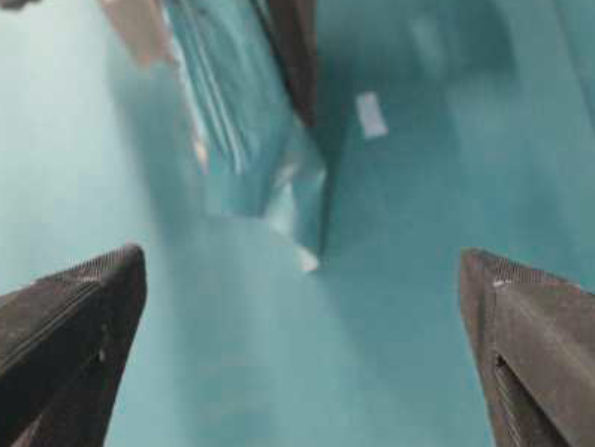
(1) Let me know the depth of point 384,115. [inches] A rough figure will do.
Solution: 16 in
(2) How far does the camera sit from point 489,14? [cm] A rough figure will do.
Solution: 41 cm
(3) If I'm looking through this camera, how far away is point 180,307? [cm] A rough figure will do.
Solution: 39 cm
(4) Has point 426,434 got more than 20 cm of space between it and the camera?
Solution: yes
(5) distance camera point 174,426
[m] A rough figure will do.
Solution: 0.38 m
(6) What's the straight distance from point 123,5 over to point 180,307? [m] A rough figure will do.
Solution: 0.12 m
